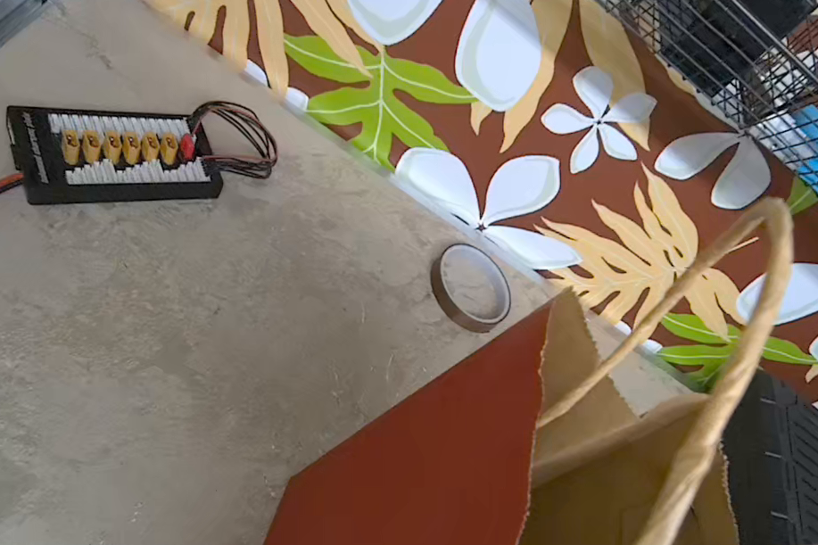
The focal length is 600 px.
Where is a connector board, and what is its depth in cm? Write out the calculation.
Position in the image: (91, 155)
Edge pixels: (113, 110), (116, 200)
Apparent span = sqrt((116 - 113)^2 + (200 - 110)^2) = 90 px
Actual span: about 7.0 cm
Distance from the camera = focal length * actual span / apparent span = 600 * 7.0 / 90 = 46.7 cm
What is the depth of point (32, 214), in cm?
41.2
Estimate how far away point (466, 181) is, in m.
0.643
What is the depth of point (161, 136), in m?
0.472
